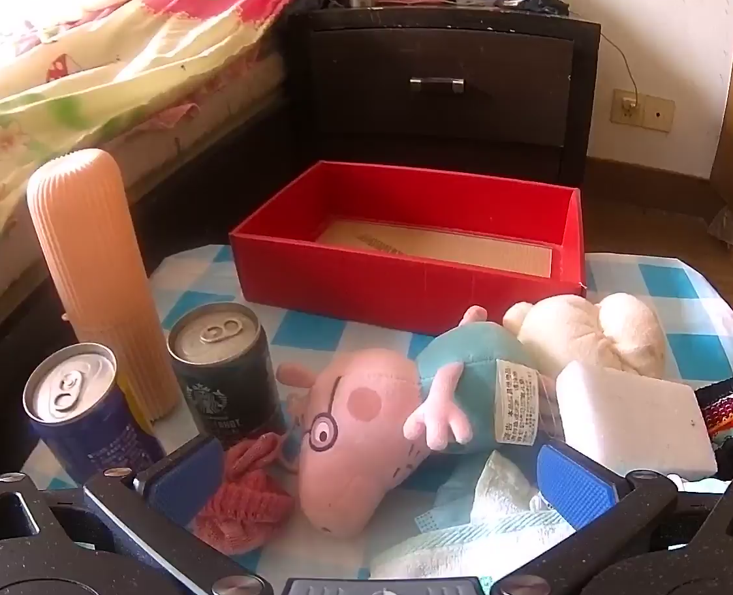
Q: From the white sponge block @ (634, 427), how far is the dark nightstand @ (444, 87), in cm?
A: 71.3 cm.
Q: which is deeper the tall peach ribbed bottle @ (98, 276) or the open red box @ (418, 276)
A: The open red box.
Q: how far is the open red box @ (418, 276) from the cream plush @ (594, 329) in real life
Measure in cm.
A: 13.6 cm.
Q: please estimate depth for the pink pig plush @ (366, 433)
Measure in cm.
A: 24.6 cm.
